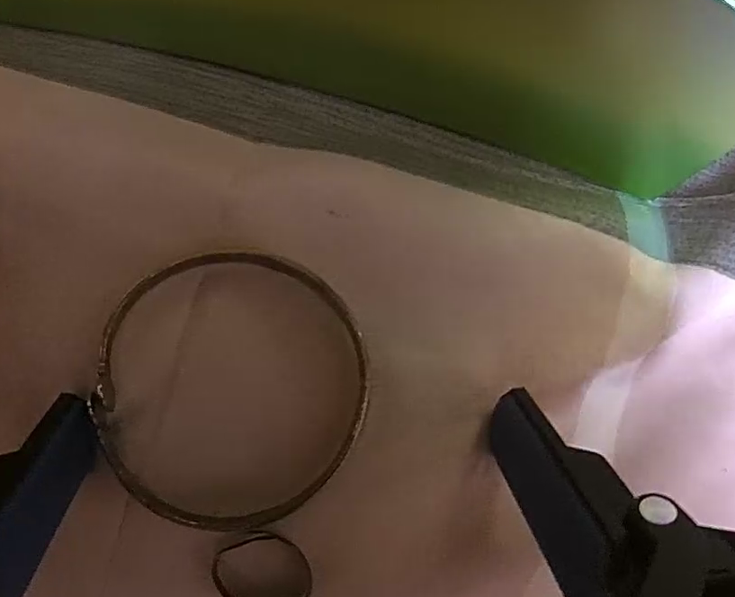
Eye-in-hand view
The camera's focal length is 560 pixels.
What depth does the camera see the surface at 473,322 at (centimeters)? 12.4 cm
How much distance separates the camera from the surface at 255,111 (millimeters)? 128 mm
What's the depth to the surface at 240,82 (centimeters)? 12.9 cm
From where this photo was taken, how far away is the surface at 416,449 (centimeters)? 11.8 cm
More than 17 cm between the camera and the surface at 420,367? no
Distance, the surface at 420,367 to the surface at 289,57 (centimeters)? 7.7 cm
